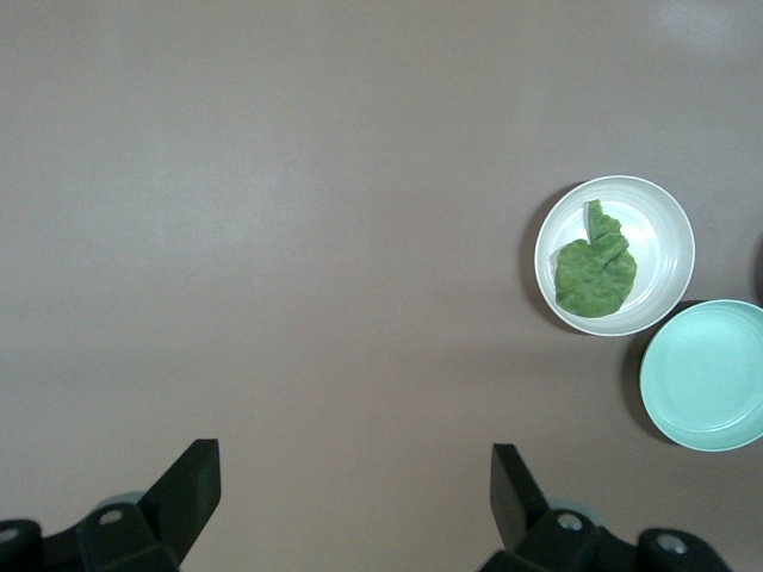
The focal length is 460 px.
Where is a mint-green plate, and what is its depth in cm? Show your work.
Position in the image: (703, 360)
Endpoints: (701, 303), (701, 449)
Size in the image = 449 − 303 = 146 px
Physical size ≈ 19.2 cm
Distance from the camera = focal length × physical size ÷ size in the image = 460 × 19.2 ÷ 146 = 60.5 cm
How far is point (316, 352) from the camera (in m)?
0.601
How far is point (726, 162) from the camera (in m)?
0.577
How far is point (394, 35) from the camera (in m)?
0.561
